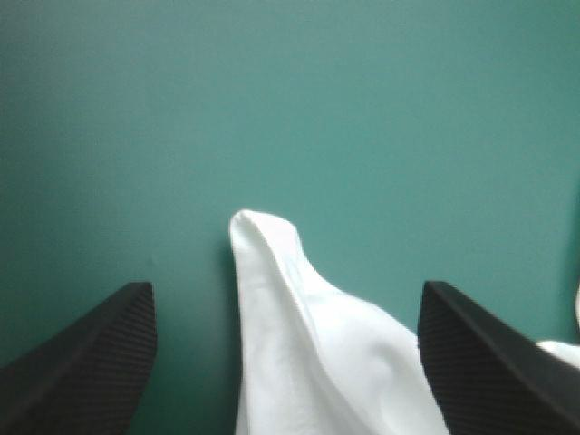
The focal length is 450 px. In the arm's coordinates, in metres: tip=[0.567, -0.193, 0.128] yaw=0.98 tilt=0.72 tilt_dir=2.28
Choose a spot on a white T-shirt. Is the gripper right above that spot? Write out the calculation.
White T-shirt: at (299, 353)
Spot straight below the gripper: (265, 322)
Offset right in the image: about 0.012 m
Offset up in the image: about -0.011 m
Image right, in the arm's axes = (cos(yaw), sin(yaw)) = (cos(0.98), sin(0.98)) = (0.557, 0.830)
Image up, in the arm's axes = (-sin(yaw), cos(yaw)) = (-0.830, 0.557)
Move = offset right * image right + offset up * image up = 0.012 * (0.557, 0.830) + (-0.011) * (-0.830, 0.557) = (0.016, 0.004) m
Goal = tip + move = (0.567, -0.193) + (0.016, 0.004) = (0.583, -0.189) m
Length of the move = sqrt(0.016^2 + 0.004^2) = 0.016 m
Lined up (within 0.02 m)? 0.016 < 0.02, so yes
